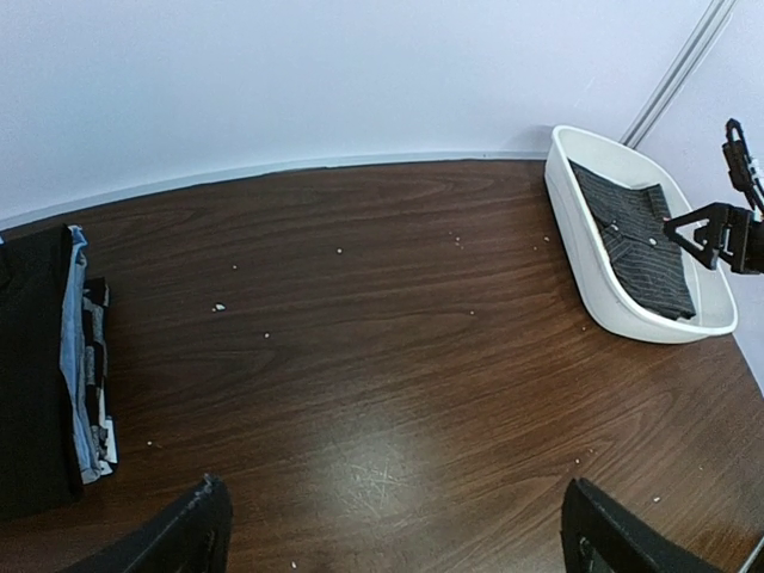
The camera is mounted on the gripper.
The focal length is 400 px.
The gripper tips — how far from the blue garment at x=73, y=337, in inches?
About 11.5 in

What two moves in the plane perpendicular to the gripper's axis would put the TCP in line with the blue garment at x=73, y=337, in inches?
9.9 in to the left, 1.6 in down

